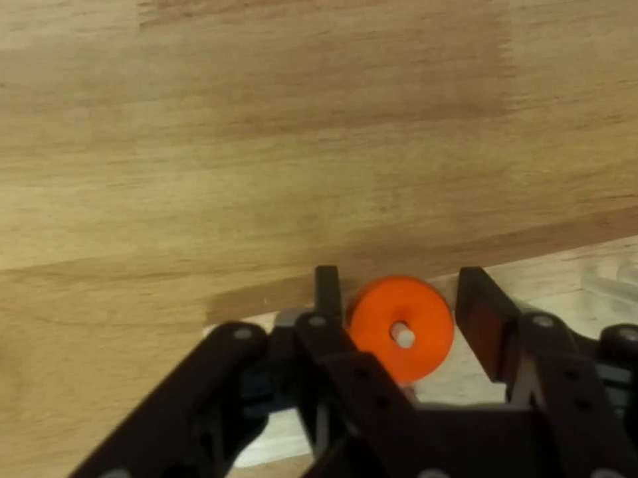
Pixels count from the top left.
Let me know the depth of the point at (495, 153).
Approximately 18.7cm.
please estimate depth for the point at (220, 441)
Approximately 10.5cm.
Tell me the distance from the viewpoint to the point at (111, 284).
Approximately 18.1cm.
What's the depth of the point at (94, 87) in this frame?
Approximately 17.5cm.
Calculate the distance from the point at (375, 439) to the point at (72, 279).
Approximately 14.5cm.
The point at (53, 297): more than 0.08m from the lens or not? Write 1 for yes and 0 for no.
1
